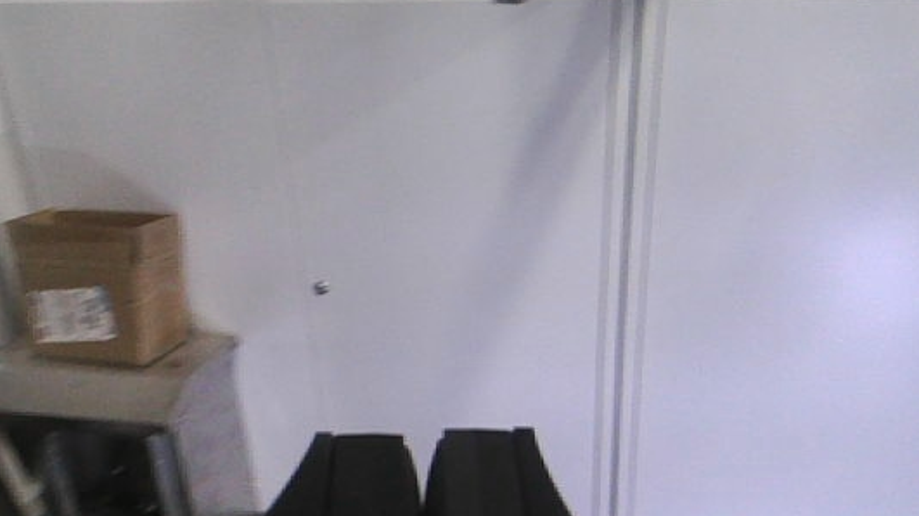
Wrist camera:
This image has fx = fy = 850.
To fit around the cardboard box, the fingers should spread 0.8 feet.
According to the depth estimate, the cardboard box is 4.3 feet from the camera.
